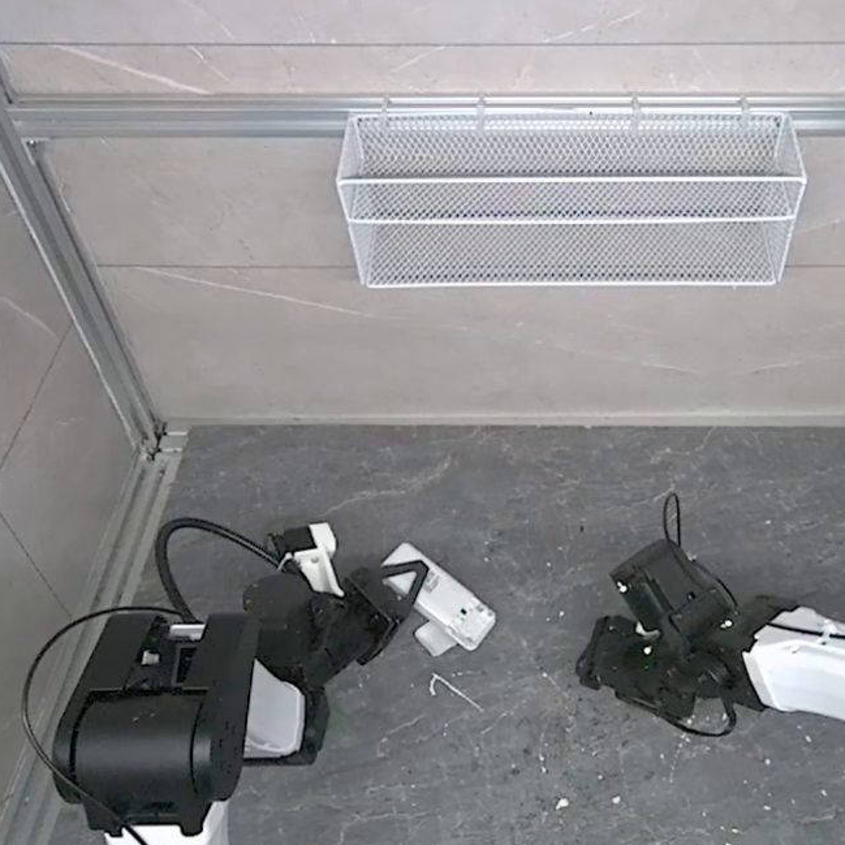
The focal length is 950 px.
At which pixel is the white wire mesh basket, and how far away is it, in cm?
(688, 207), 90.2 cm
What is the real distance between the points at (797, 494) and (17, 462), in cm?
87.3
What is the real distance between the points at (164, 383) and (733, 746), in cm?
83.5
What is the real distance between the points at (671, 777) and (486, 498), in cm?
41.1
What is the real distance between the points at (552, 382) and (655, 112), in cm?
38.7
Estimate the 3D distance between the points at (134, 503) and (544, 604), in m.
0.562
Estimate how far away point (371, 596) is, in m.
0.899
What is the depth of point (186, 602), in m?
0.823
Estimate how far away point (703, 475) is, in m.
1.180
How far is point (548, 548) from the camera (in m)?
1.109
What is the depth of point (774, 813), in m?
0.907
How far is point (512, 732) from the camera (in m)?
0.958
